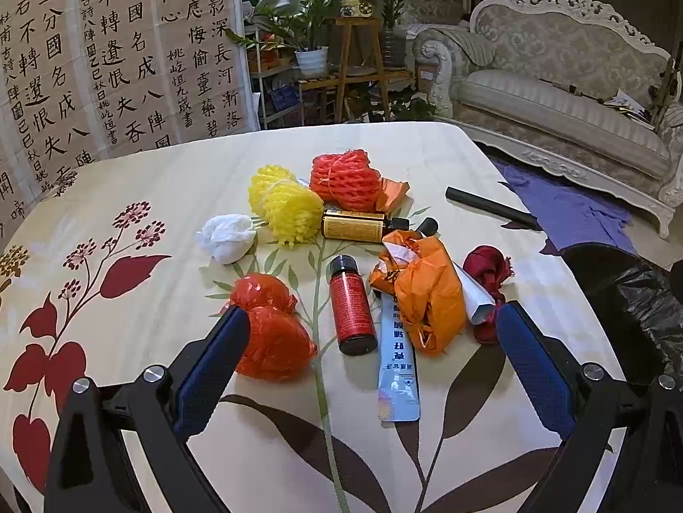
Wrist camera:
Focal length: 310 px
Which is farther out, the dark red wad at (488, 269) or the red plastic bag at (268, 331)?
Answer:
The dark red wad
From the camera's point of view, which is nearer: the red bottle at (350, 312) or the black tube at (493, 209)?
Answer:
The red bottle
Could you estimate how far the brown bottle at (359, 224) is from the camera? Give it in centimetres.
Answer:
Around 24.7 centimetres
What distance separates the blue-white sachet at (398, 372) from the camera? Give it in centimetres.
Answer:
Around 16.4 centimetres
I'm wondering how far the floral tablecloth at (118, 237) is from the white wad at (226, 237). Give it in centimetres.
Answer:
Around 17.9 centimetres
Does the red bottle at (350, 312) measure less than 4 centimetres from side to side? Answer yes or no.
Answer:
Yes
